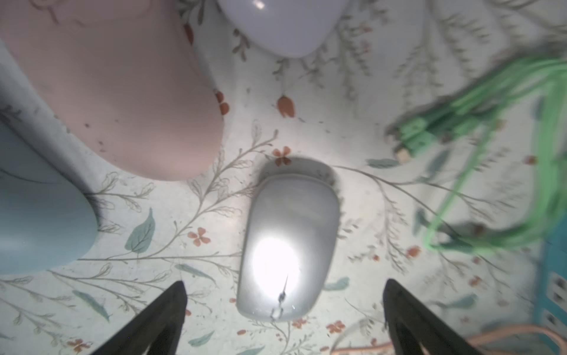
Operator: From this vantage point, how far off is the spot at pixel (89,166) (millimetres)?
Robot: It's roughly 111 mm from the lens.
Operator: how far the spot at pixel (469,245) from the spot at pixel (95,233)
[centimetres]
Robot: ~24.8 cm
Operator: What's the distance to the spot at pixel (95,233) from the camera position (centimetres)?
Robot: 11.9 cm from the camera.
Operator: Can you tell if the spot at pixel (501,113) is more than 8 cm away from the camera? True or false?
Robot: True.
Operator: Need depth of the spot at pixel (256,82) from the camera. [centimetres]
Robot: Close to 10.4 cm.
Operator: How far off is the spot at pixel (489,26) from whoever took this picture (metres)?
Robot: About 0.104 m from the camera.
